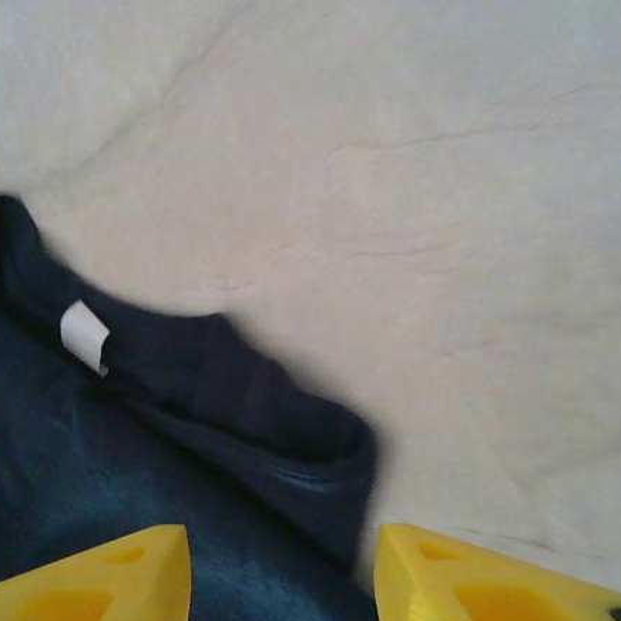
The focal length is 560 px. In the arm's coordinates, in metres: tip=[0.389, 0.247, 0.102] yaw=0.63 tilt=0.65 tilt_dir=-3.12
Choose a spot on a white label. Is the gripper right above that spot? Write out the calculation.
White label: pixel (84, 336)
Going straight down, the gripper lands at: (432, 435)
Offset right in the picture ≈ -0.139 m
Offset up in the picture ≈ 0.026 m
Picture right, in the arm's axes = (cos(yaw), sin(yaw)) = (cos(0.63), sin(0.63)) = (0.808, 0.589)
Picture up, in the arm's axes = (-sin(yaw), cos(yaw)) = (-0.589, 0.808)
Move = offset right · picture right + offset up · picture up = -0.139 · (0.808, 0.589) + 0.026 · (-0.589, 0.808) = (-0.128, -0.061) m
New position = tip + move = (0.389, 0.247) + (-0.128, -0.061) = (0.261, 0.186) m
Length of the move = √((-0.128)² + (-0.061)²) = 0.142 m
Lined up (within 0.02 m)? 0.142 ≥ 0.02, so no
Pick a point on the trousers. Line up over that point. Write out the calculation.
Trousers: pixel (36, 470)
Going straight down, the gripper lands at: (432, 435)
Offset right in the picture ≈ -0.162 m
Offset up in the picture ≈ -0.032 m
Picture right, in the arm's axes = (cos(yaw), sin(yaw)) = (cos(0.63), sin(0.63)) = (0.808, 0.589)
Picture up, in the arm's axes = (-sin(yaw), cos(yaw)) = (-0.589, 0.808)
Move = offset right · picture right + offset up · picture up = -0.162 · (0.808, 0.589) + (-0.032) · (-0.589, 0.808) = (-0.112, -0.121) m
New position = tip + move = (0.389, 0.247) + (-0.112, -0.121) = (0.277, 0.126) m
Length of the move = √((-0.112)² + (-0.121)²) = 0.165 m
Lined up before the move (within 0.02 m)? 0.165 ≥ 0.02, so no
